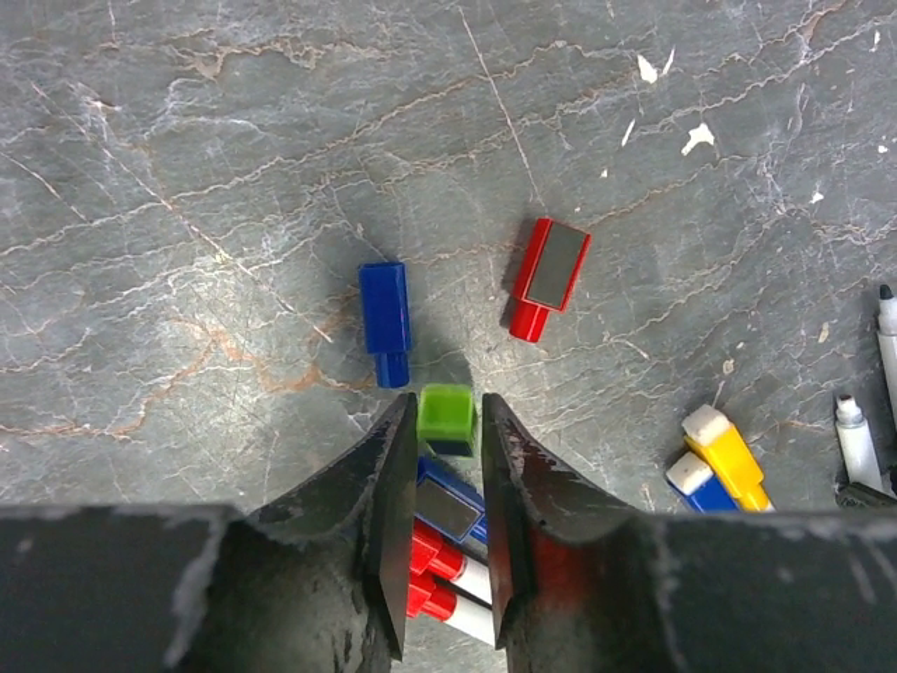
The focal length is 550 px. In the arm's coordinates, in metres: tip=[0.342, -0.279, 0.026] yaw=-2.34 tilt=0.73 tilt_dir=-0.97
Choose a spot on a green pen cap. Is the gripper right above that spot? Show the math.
Green pen cap: pixel (449, 417)
Spot straight below the gripper: (448, 406)
Error right in the picture ≈ -0.001 m
Error up in the picture ≈ 0.000 m
Picture right, in the arm's axes = (cos(yaw), sin(yaw)) = (cos(-2.34), sin(-2.34)) = (-0.696, -0.718)
Picture up, in the arm's axes = (-sin(yaw), cos(yaw)) = (0.718, -0.696)
Move = error right * picture right + error up * picture up = -0.001 * (-0.696, -0.718) + 0.000 * (0.718, -0.696) = (0.001, 0.001) m
Target = tip + move = (0.342, -0.279) + (0.001, 0.001) = (0.343, -0.278) m
Distance to move = sqrt(0.001^2 + 0.001^2) = 0.001 m
Lined up (within 0.02 m)? 0.001 < 0.02, so yes
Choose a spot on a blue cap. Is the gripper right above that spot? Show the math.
Blue cap: pixel (383, 320)
Spot straight below the gripper: (448, 406)
Error right in the picture ≈ -0.017 m
Error up in the picture ≈ 0.025 m
Picture right, in the arm's axes = (cos(yaw), sin(yaw)) = (cos(-2.34), sin(-2.34)) = (-0.696, -0.718)
Picture up, in the arm's axes = (-sin(yaw), cos(yaw)) = (0.718, -0.696)
Move = error right * picture right + error up * picture up = -0.017 * (-0.696, -0.718) + 0.025 * (0.718, -0.696) = (0.030, -0.005) m
Target = tip + move = (0.342, -0.279) + (0.030, -0.005) = (0.372, -0.284) m
Distance to move = sqrt(0.030^2 + (-0.005)^2) = 0.030 m
Lined up (within 0.02 m)? 0.030 >= 0.02, so no
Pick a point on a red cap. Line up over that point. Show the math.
Red cap: pixel (548, 274)
Spot straight below the gripper: (448, 406)
Error right in the picture ≈ 0.027 m
Error up in the picture ≈ 0.036 m
Picture right, in the arm's axes = (cos(yaw), sin(yaw)) = (cos(-2.34), sin(-2.34)) = (-0.696, -0.718)
Picture up, in the arm's axes = (-sin(yaw), cos(yaw)) = (0.718, -0.696)
Move = error right * picture right + error up * picture up = 0.027 * (-0.696, -0.718) + 0.036 * (0.718, -0.696) = (0.007, -0.044) m
Target = tip + move = (0.342, -0.279) + (0.007, -0.044) = (0.349, -0.323) m
Distance to move = sqrt(0.007^2 + (-0.044)^2) = 0.045 m
Lined up before the move (within 0.02 m)? 0.045 >= 0.02, so no
